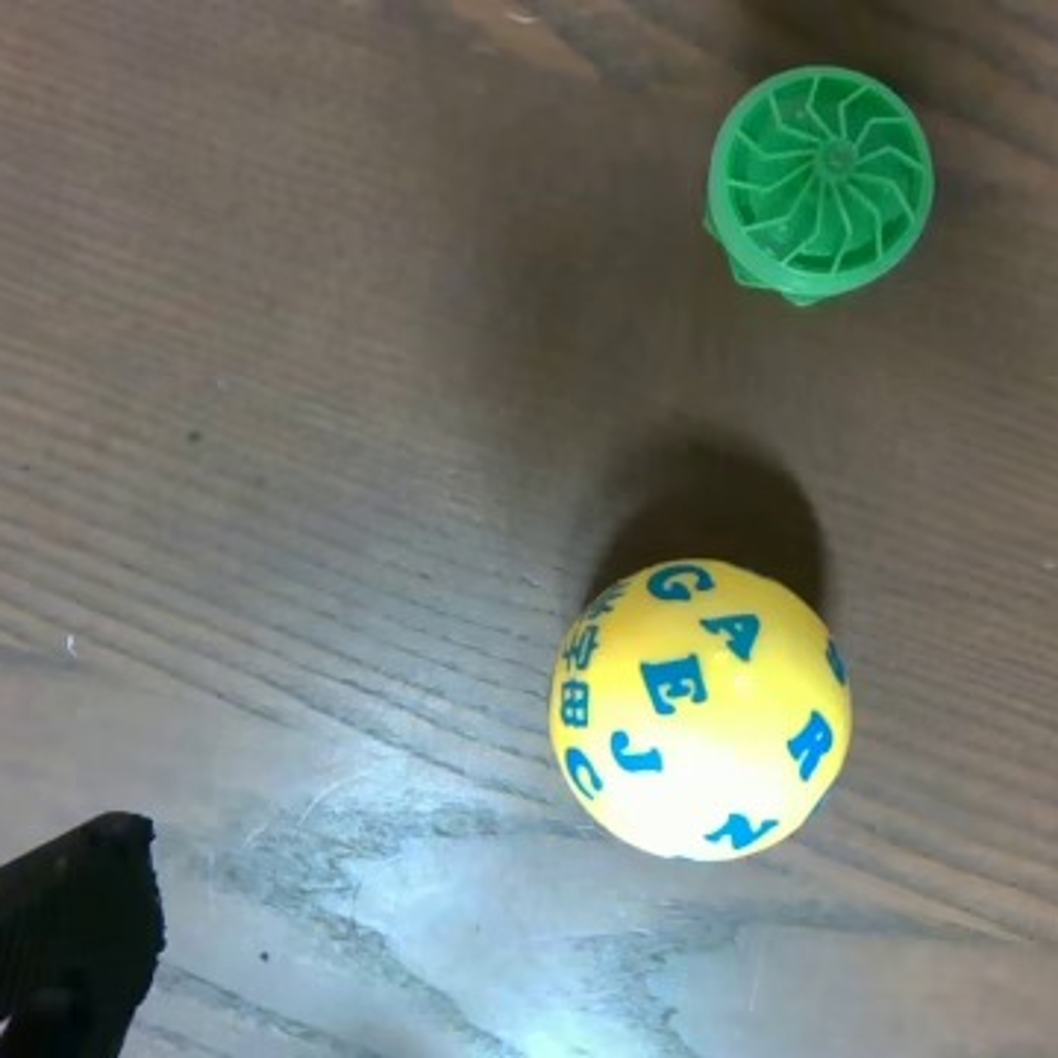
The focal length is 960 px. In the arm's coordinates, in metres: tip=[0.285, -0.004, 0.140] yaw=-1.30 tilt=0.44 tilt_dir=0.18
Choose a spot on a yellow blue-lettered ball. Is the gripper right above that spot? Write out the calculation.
Yellow blue-lettered ball: at (700, 677)
Spot straight below the gripper: (575, 686)
Error right in the picture ≈ 0.024 m
Error up in the picture ≈ 0.004 m
Picture right, in the arm's axes = (cos(yaw), sin(yaw)) = (cos(-1.30), sin(-1.30)) = (0.267, -0.964)
Picture up, in the arm's axes = (-sin(yaw), cos(yaw)) = (0.964, 0.267)
Move = error right × picture right + error up × picture up = 0.024 × (0.267, -0.964) + 0.004 × (0.964, 0.267) = (0.010, -0.022) m
New position = tip + move = (0.285, -0.004) + (0.010, -0.022) = (0.295, -0.026) m
Length of the move = √(0.010² + (-0.022)²) = 0.024 m
Lined up (within 0.02 m)? 0.024 ≥ 0.02, so no
